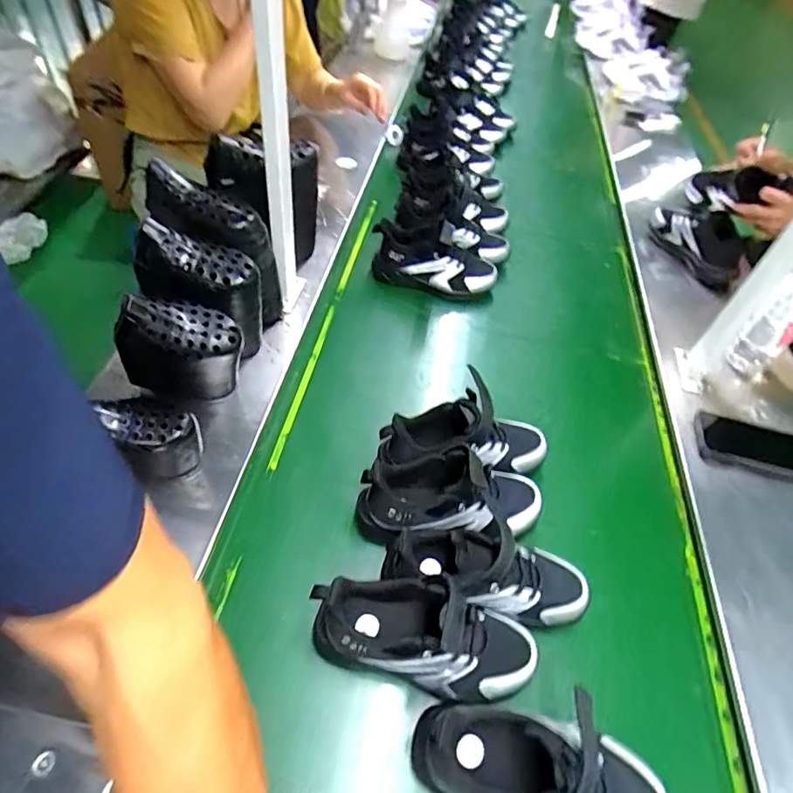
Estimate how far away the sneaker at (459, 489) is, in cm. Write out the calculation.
Opposite edges: (354, 506), (541, 494)
Physical size across the view ≈ 21.5 cm
Size in the image = sqrt((541 - 354)^2 + (506 - 494)^2) = 187 px
Focal length ≈ 510 px
Distance = focal length * physical size / size in the image = 510 * 21.5 / 187 = 58.6 cm
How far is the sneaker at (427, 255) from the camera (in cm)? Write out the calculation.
Opposite edges: (379, 248), (498, 276)
Physical size across the view ≈ 22.2 cm
Size in the image = sqrt((498 - 379)^2 + (276 - 248)^2) = 122 px
Distance = focal length * physical size / size in the image = 510 * 22.2 / 122 = 92.8 cm
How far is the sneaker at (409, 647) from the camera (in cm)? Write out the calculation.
Opposite edges: (309, 595), (535, 668)
Physical size across the view ≈ 22.9 cm
Size in the image = sqrt((535 - 309)^2 + (668 - 595)^2) = 237 px
Distance = focal length * physical size / size in the image = 510 * 22.9 / 237 = 49.3 cm
